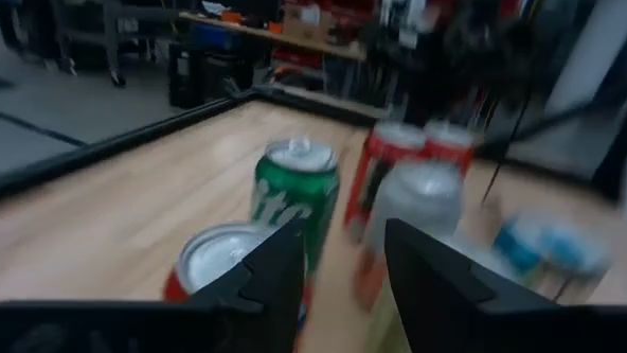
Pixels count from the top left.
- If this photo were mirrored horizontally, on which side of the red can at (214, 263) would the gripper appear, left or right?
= left
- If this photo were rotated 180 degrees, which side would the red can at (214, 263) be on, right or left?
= right
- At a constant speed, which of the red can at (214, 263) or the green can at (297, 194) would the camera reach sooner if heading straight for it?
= the red can
